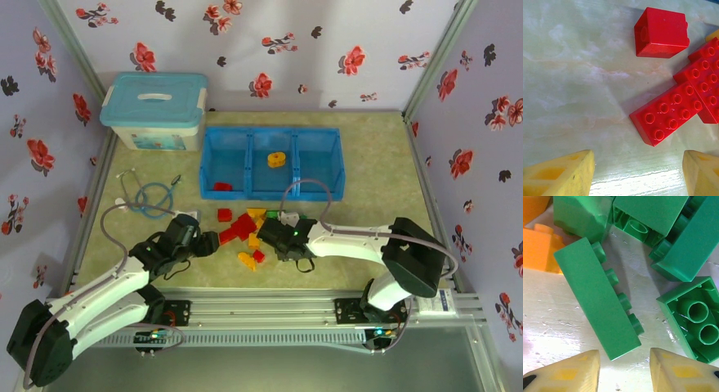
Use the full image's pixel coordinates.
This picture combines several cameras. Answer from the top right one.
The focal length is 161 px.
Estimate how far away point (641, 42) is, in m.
0.147
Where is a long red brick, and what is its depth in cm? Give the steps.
Position in the image: (667, 116)
Edges: (639, 132), (697, 94)
Size in the image = sqrt((697 - 639)^2 + (132 - 94)^2) = 69 px
Physical size: about 6.6 cm
Depth = focal length * physical size / size in the image = 161 * 6.6 / 69 = 15.4 cm
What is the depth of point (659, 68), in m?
0.166
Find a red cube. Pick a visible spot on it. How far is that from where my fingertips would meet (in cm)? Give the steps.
Where the fingertips would meet: pixel (638, 147), depth: about 9.5 cm
Red cube: pixel (661, 30), depth: about 13.4 cm
Forward = object depth - fingertip depth = 13.4 - 9.5 = 3.9 cm
Right of the fingertips: about 2.0 cm
Down from the fingertips: about -8.6 cm
Straight-line distance = sqrt(forward^2 + right^2 + down^2) = sqrt(3.9^2 + 2.0^2 + (-8.6)^2) = 9.7 cm
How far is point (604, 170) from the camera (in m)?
0.135
